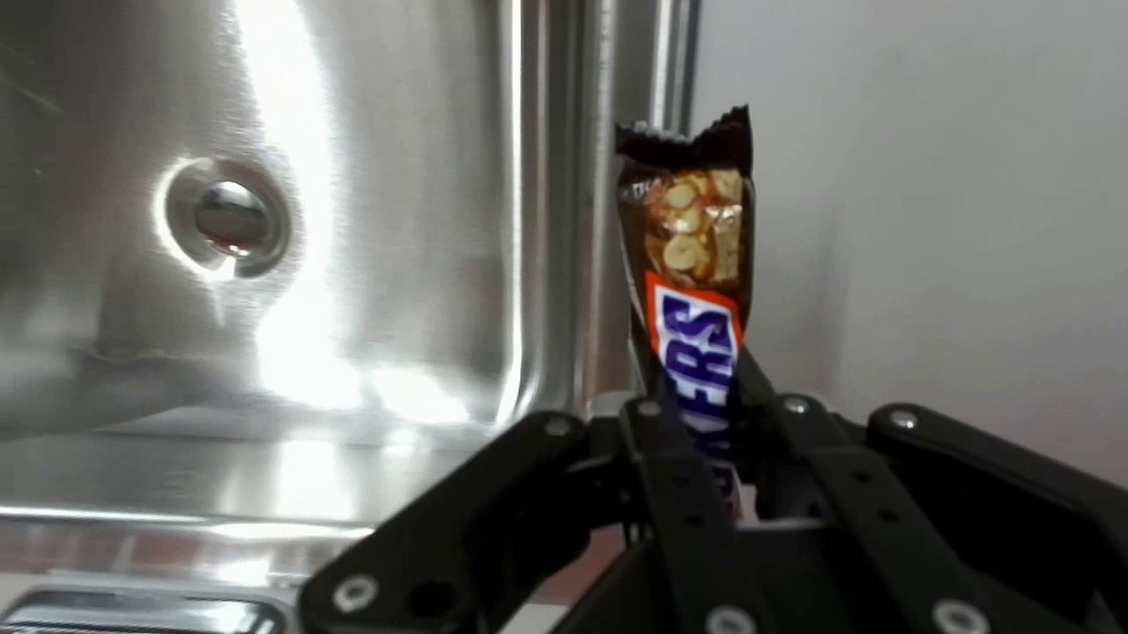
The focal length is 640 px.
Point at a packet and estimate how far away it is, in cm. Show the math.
Pixel: (687, 195)
Edge pixels: (634, 316), (748, 310)
Span in the image = √((748 - 634)² + (316 - 310)²) = 114 px
Physical span ≈ 2.6 cm
Depth = focal length × physical span / span in the image = 640 × 2.6 / 114 = 14.6 cm
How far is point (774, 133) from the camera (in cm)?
23.0
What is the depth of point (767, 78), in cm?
22.5
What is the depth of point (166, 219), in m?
0.36
